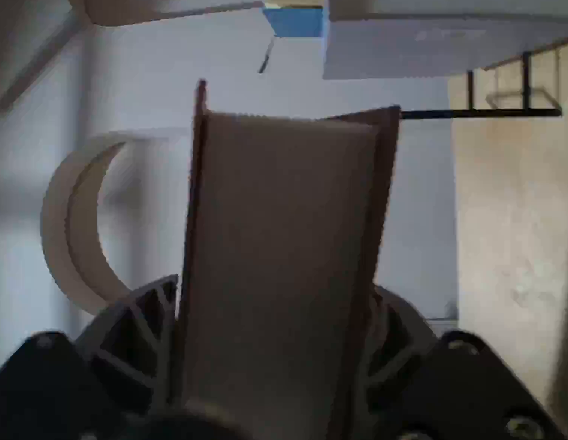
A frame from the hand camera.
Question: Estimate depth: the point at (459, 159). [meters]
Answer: 0.517 m

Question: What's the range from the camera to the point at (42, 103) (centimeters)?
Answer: 152.0 cm

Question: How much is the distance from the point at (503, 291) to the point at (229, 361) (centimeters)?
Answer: 40.7 cm

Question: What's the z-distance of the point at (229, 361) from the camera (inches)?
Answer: 3.7 in

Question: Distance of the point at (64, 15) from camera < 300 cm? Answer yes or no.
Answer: yes

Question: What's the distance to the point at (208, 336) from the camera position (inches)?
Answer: 3.6 in

